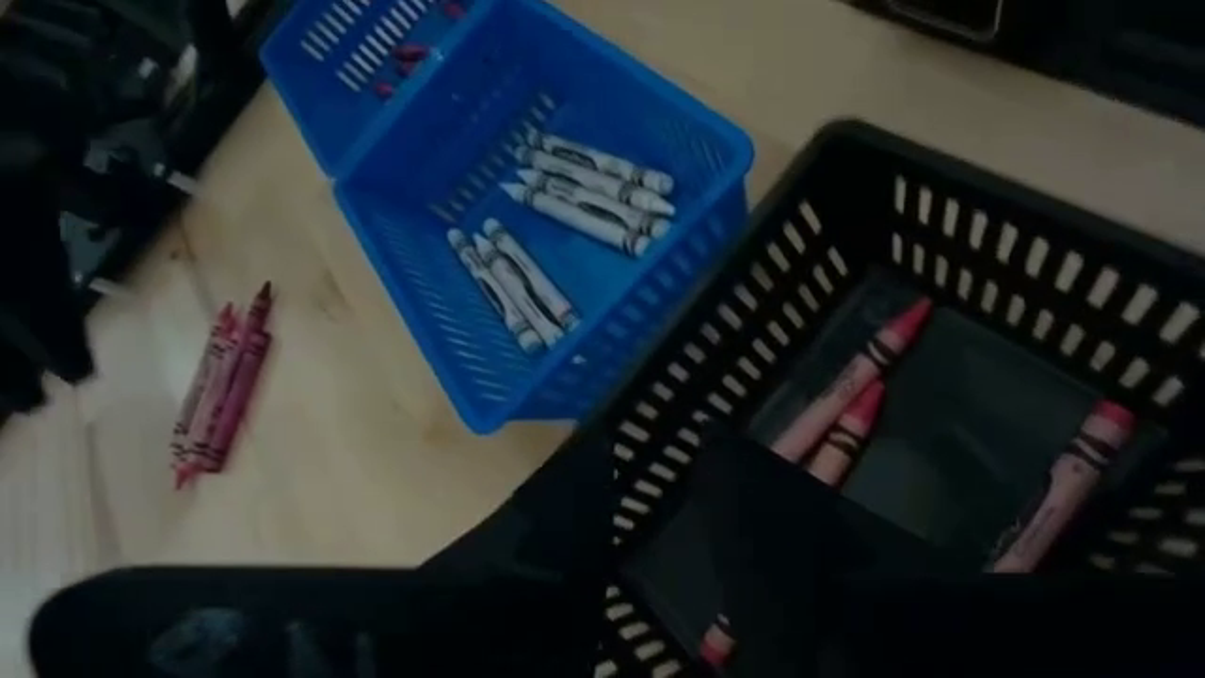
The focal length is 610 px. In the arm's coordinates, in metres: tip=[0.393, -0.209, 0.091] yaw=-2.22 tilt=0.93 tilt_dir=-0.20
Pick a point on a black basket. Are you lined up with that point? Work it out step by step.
Black basket: pixel (1081, 292)
Going straight down, the gripper lands at: (796, 522)
Error right in the image ~ 0.076 m
Error up in the image ~ 0.035 m
Image right, in the arm's axes = (cos(yaw), sin(yaw)) = (cos(-2.22), sin(-2.22)) = (-0.605, -0.797)
Image up, in the arm's axes = (-sin(yaw), cos(yaw)) = (0.797, -0.605)
Move = error right * image right + error up * image up = 0.076 * (-0.605, -0.797) + 0.035 * (0.797, -0.605) = (-0.018, -0.082) m
Target = tip + move = (0.393, -0.209) + (-0.018, -0.082) = (0.375, -0.291) m
Distance to move = sqrt((-0.018)**2 + (-0.082)**2) = 0.084 m
Lined up (within 0.02 m)? 0.084 >= 0.02, so no
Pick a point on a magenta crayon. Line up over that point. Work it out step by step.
Magenta crayon: pixel (835, 458)
Going straight down, the gripper lands at: (796, 522)
Error right in the image ~ 0.014 m
Error up in the image ~ 0.016 m
Image right, in the arm's axes = (cos(yaw), sin(yaw)) = (cos(-2.22), sin(-2.22)) = (-0.605, -0.797)
Image up, in the arm's axes = (-sin(yaw), cos(yaw)) = (0.797, -0.605)
Move = error right * image right + error up * image up = 0.014 * (-0.605, -0.797) + 0.016 * (0.797, -0.605) = (0.004, -0.021) m
Target = tip + move = (0.393, -0.209) + (0.004, -0.021) = (0.397, -0.230) m
Distance to move = sqrt(0.004**2 + (-0.021)**2) = 0.021 m
Lined up before the move (within 0.02 m)? 0.021 >= 0.02, so no
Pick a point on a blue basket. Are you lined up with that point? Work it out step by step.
Blue basket: pixel (533, 72)
Going straight down, the gripper lands at: (796, 522)
Error right in the image ~ -0.076 m
Error up in the image ~ 0.192 m
Image right, in the arm's axes = (cos(yaw), sin(yaw)) = (cos(-2.22), sin(-2.22)) = (-0.605, -0.797)
Image up, in the arm's axes = (-sin(yaw), cos(yaw)) = (0.797, -0.605)
Move = error right * image right + error up * image up = -0.076 * (-0.605, -0.797) + 0.192 * (0.797, -0.605) = (0.199, -0.056) m
Target = tip + move = (0.393, -0.209) + (0.199, -0.056) = (0.592, -0.265) m
Distance to move = sqrt(0.199**2 + (-0.056)**2) = 0.207 m
Lined up (within 0.02 m)? 0.207 >= 0.02, so no
